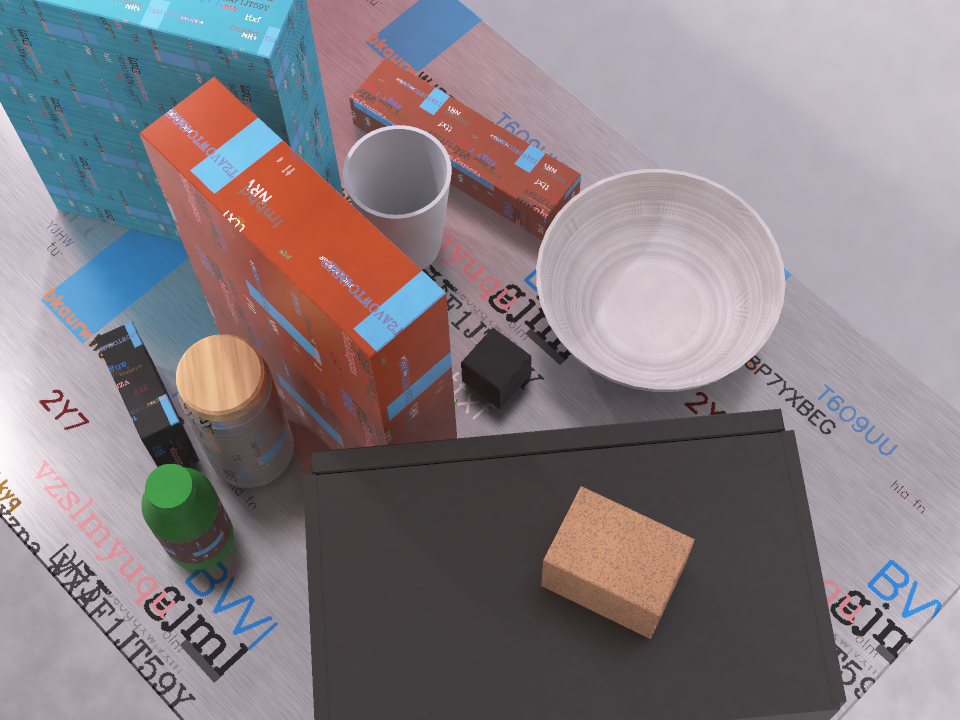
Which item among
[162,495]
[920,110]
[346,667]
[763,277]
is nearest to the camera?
[346,667]

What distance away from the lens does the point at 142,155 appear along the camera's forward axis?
103.5 centimetres

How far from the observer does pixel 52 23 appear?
91.3 cm

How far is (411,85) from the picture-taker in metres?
1.16

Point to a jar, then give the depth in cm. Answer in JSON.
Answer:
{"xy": [235, 410], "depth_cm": 94.1}

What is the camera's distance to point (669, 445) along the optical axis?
2.842 ft

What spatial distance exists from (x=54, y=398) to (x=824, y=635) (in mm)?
582

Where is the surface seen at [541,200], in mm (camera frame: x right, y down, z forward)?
(46, -118, 1113)

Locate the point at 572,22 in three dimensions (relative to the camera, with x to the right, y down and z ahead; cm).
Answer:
(10.6, -38.8, 172.8)

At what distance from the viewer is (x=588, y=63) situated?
1.76 metres

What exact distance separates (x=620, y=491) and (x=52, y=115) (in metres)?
0.47

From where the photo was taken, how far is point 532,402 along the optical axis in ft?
3.57

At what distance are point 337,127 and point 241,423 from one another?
12.75 inches

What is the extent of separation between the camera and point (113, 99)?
97.6 centimetres

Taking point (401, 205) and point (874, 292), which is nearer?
point (401, 205)

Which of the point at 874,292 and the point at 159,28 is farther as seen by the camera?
the point at 874,292

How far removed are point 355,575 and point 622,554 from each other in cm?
15.3

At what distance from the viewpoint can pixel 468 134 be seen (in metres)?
1.14
